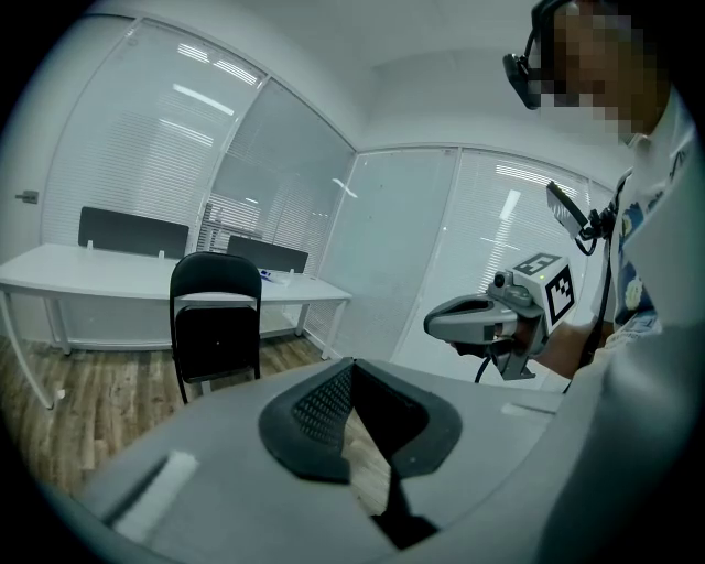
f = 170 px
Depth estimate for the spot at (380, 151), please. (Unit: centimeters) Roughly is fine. 152 cm
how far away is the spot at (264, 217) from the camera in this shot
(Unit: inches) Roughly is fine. 50 in
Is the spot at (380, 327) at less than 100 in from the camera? yes
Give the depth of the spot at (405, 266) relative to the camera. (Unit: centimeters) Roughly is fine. 133 cm
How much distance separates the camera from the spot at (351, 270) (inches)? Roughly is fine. 65 in
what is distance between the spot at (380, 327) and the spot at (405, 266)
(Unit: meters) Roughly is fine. 0.58 m
